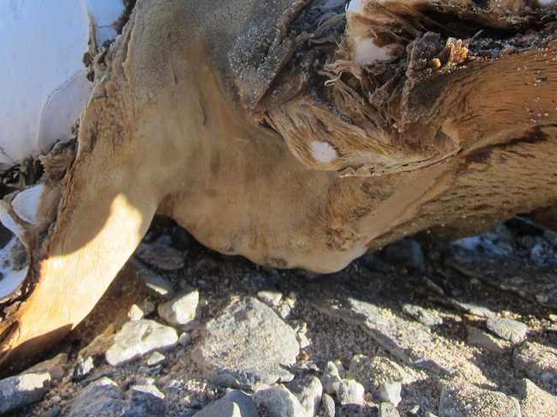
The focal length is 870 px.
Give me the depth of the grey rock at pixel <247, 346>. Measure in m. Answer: 0.479 metres
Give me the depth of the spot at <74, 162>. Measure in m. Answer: 0.486 metres
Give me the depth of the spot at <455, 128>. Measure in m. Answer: 0.424 metres
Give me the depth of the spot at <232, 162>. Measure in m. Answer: 0.515 metres
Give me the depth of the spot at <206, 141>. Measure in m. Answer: 0.508 metres
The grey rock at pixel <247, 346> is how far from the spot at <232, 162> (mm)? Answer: 106 millimetres
